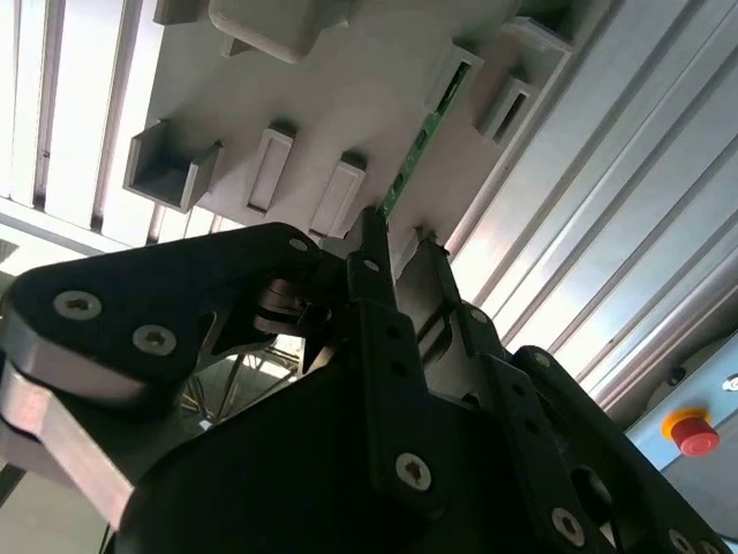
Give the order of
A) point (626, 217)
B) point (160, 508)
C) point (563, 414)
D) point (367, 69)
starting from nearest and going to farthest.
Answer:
point (160, 508), point (563, 414), point (367, 69), point (626, 217)

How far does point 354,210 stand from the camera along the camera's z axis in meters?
0.302

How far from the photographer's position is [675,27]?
0.815 ft

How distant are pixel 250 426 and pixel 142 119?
0.898 feet

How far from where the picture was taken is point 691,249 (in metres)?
0.318

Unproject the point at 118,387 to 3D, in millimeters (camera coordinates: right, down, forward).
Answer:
(-36, 17, 66)

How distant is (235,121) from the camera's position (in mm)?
275

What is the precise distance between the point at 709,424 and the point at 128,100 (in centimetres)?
47.3

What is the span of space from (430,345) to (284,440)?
66mm

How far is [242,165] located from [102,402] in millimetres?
241

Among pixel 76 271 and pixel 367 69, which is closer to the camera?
pixel 76 271

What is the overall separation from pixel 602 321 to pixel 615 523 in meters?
0.297

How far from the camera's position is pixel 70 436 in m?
0.067

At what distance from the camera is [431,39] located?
0.250m

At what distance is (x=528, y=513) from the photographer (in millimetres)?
67

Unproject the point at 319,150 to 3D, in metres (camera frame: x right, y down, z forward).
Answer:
(-0.029, -0.076, 0.282)

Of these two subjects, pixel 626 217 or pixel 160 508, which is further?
pixel 626 217

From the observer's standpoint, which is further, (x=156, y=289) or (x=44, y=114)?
(x=44, y=114)

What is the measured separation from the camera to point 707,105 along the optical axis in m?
0.269

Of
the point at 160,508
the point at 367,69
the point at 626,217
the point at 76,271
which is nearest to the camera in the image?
the point at 160,508

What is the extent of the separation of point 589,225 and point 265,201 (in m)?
0.219

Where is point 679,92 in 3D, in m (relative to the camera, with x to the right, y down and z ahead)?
(0.184, -0.106, 0.266)

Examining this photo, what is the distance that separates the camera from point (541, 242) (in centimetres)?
32.0
